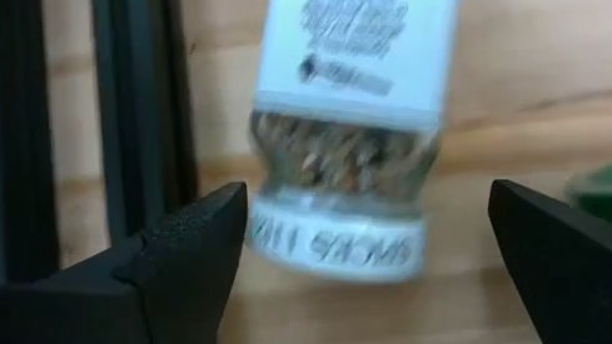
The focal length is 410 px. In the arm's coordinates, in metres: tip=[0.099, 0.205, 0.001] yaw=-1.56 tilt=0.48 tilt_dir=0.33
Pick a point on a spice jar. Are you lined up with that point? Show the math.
Spice jar: pixel (354, 85)
Going straight down, the gripper lands at: (370, 196)
Error right in the picture ~ -0.001 m
Error up in the picture ~ 0.024 m
Picture right, in the arm's axes = (cos(yaw), sin(yaw)) = (cos(-1.56), sin(-1.56)) = (0.011, -1.000)
Picture up, in the arm's axes = (-sin(yaw), cos(yaw)) = (1.000, 0.011)
Move = error right * picture right + error up * picture up = -0.001 * (0.011, -1.000) + 0.024 * (1.000, 0.011) = (0.024, 0.001) m
Target = tip + move = (0.099, 0.205) + (0.024, 0.001) = (0.123, 0.206) m
Distance to move = sqrt(0.024**2 + 0.001**2) = 0.024 m
Lined up (within 0.02 m)? 0.024 >= 0.02, so no
